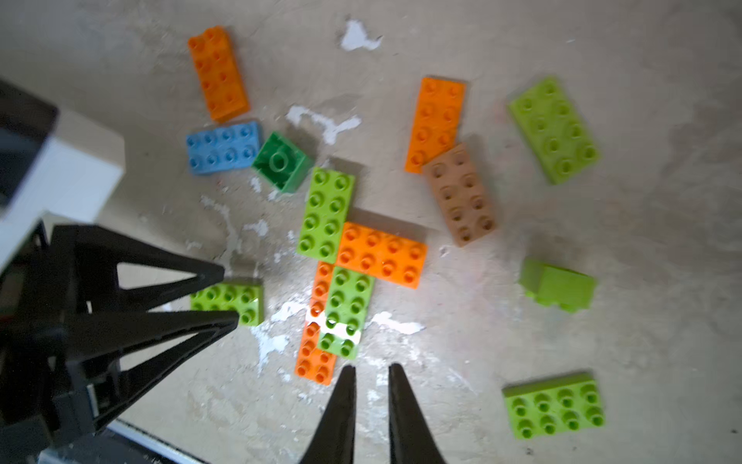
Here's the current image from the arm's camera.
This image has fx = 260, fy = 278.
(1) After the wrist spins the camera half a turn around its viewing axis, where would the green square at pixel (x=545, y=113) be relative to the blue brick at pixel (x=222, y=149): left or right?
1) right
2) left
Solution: 2)
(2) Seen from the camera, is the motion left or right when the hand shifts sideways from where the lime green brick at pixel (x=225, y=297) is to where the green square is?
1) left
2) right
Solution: 2)
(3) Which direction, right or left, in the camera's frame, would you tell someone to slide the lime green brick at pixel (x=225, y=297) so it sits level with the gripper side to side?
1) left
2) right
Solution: 2)
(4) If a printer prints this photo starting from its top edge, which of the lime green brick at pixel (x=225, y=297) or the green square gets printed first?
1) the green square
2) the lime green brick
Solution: 1)
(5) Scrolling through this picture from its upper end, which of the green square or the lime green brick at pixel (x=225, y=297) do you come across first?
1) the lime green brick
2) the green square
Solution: 2)
